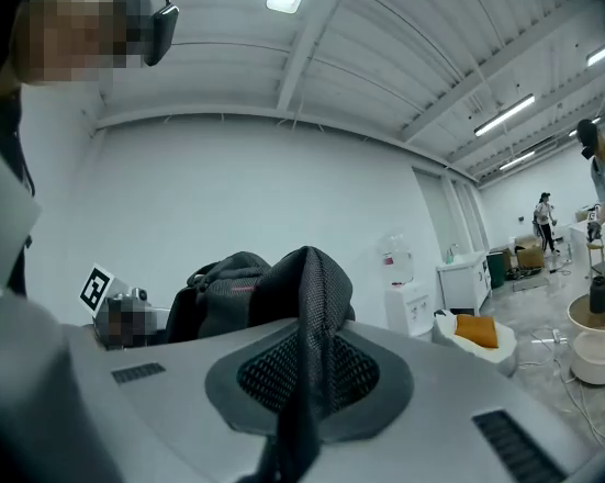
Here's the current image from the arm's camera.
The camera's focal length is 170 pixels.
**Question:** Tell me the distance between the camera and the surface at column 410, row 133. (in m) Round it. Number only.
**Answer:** 1.9

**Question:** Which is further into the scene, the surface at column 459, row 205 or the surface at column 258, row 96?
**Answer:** surface at column 459, row 205

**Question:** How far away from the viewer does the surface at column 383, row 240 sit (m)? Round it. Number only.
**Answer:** 1.4

